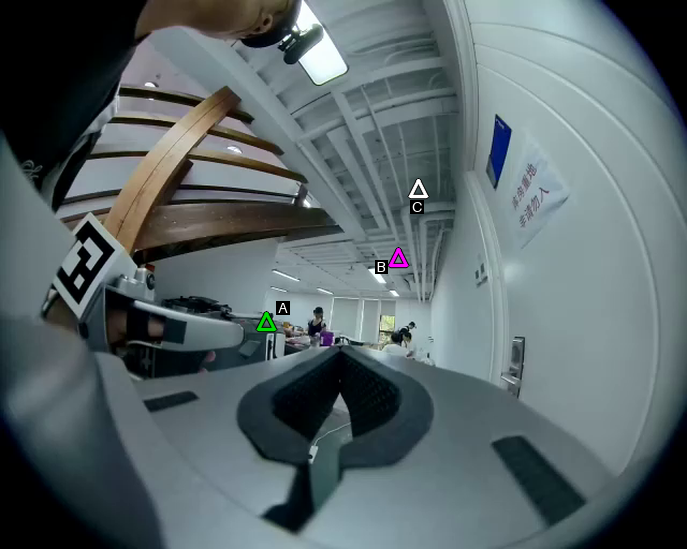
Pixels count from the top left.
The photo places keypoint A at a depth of 122cm.
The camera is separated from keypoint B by 320cm.
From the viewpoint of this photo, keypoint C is 154cm away.
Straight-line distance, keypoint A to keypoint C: 195cm.
